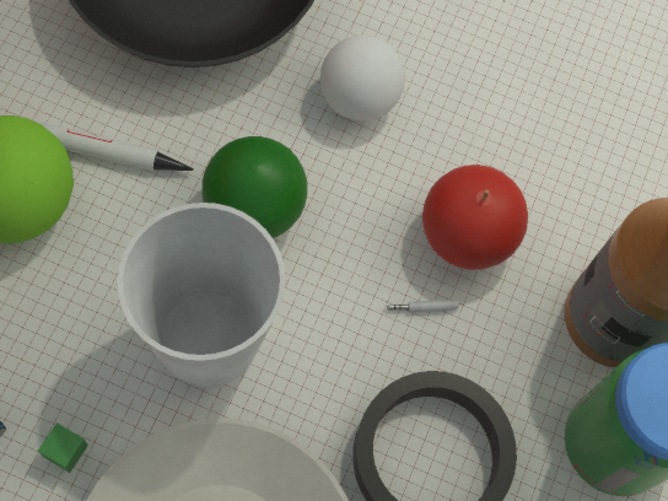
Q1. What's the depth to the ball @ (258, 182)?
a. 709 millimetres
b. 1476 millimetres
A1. a

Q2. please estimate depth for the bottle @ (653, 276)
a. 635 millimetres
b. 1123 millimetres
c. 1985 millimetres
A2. a

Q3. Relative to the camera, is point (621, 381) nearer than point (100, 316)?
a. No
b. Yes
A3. b

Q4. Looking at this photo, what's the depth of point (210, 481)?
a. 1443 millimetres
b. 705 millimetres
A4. b

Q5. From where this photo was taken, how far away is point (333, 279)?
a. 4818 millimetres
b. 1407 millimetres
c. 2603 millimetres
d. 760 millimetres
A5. d

